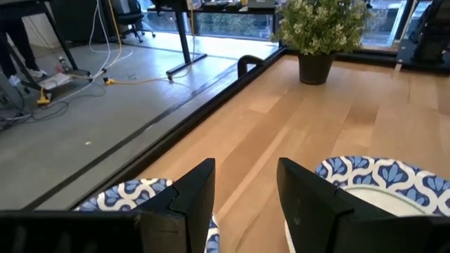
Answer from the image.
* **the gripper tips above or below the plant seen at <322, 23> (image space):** below
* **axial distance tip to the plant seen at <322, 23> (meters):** 0.394
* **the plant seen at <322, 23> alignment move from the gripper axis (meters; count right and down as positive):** (0.177, -0.098)
